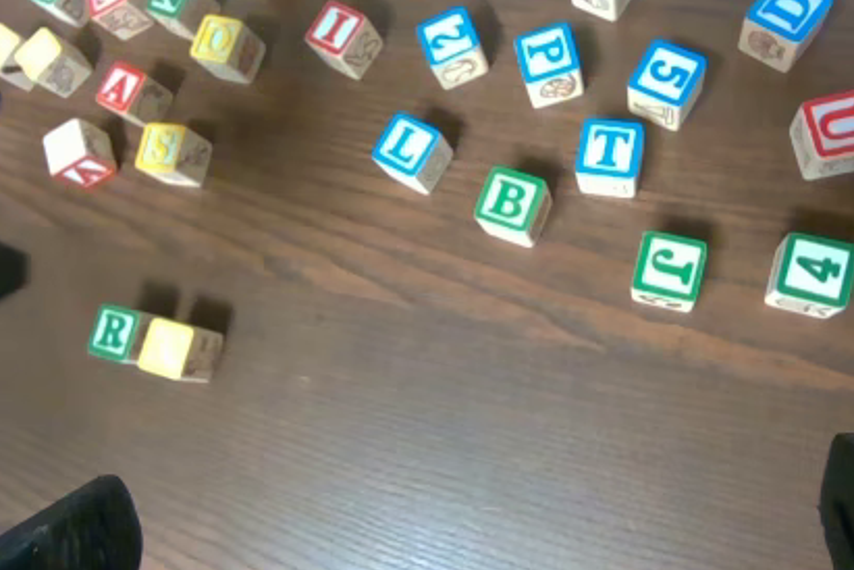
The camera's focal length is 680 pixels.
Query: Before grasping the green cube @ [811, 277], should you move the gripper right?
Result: yes
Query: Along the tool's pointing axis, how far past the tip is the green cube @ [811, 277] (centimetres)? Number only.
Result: 20.1
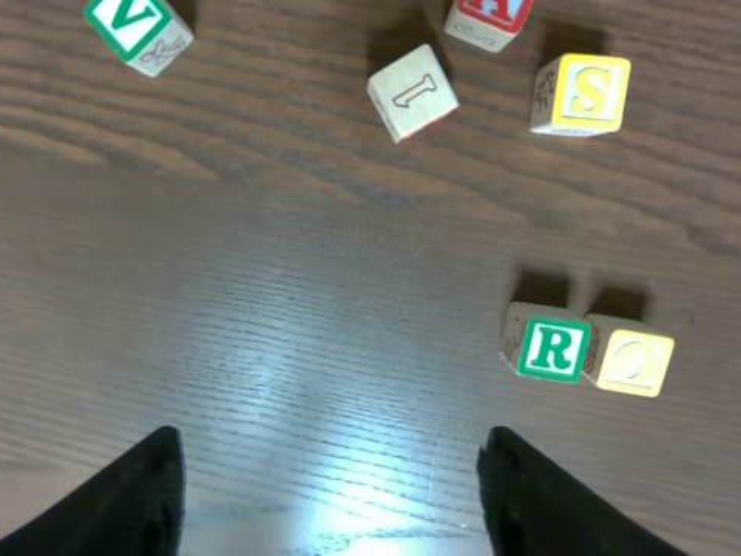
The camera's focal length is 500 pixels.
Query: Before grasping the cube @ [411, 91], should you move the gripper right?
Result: yes
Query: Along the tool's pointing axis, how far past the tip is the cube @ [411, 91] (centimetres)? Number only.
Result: 16.0
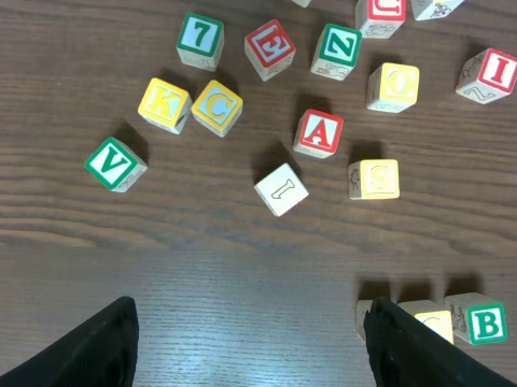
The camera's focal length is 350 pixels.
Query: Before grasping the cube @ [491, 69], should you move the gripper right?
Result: yes
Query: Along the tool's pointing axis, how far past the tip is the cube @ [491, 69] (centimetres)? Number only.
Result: 21.9
